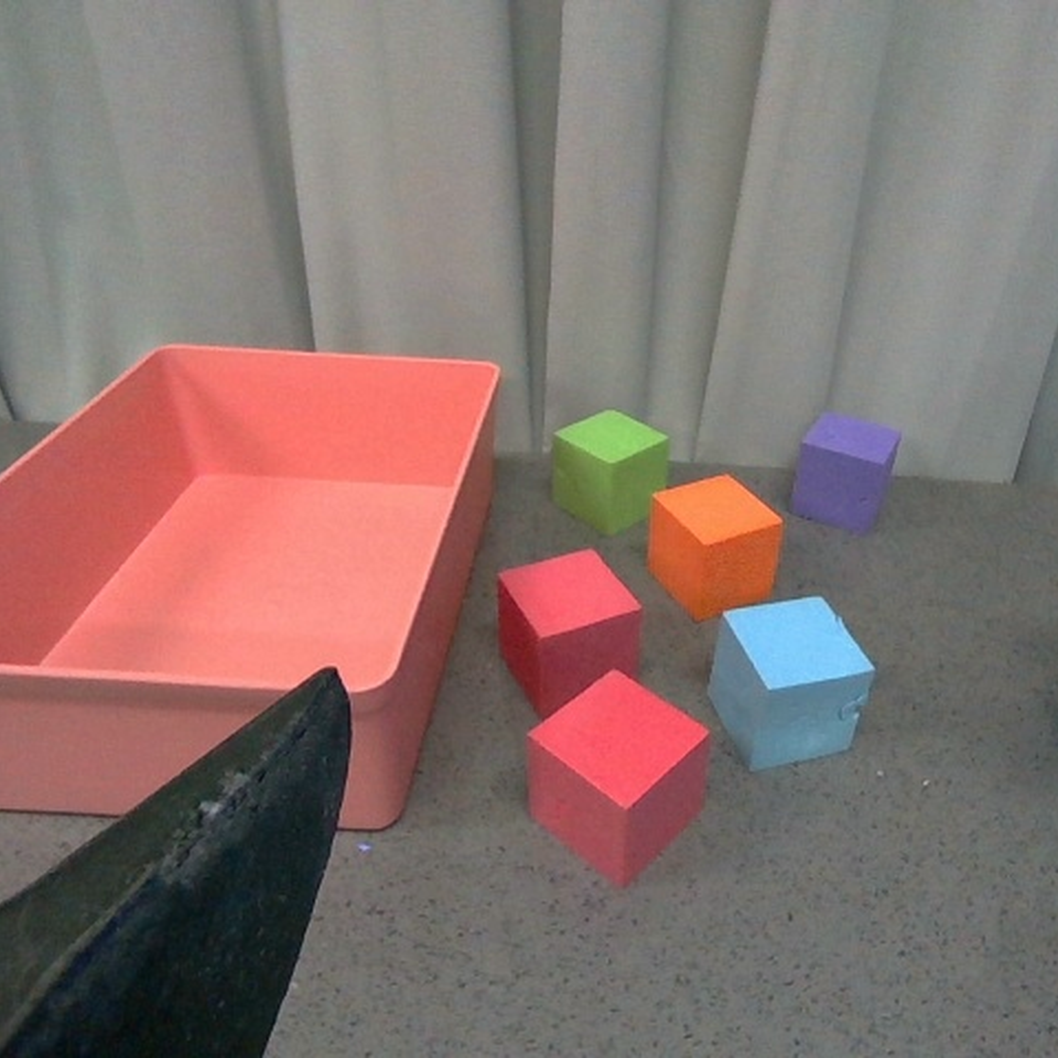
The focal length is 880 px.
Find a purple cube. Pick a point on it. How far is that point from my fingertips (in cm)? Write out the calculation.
Where the fingertips would meet: at (718, 701), depth ~ 10.2 cm
Purple cube: at (847, 452), depth ~ 62.8 cm
Forward = object depth - fingertip depth = 62.8 - 10.2 = 52.6 cm
Right of the fingertips ~ 14.6 cm
Down from the fingertips ~ -8.2 cm
Distance = sqrt(forward**2 + right**2 + down**2) = sqrt(52.6**2 + 14.6**2 + (-8.2)**2) = 55.2 cm
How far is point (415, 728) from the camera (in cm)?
42.9
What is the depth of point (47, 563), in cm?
49.5
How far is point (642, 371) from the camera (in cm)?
69.8
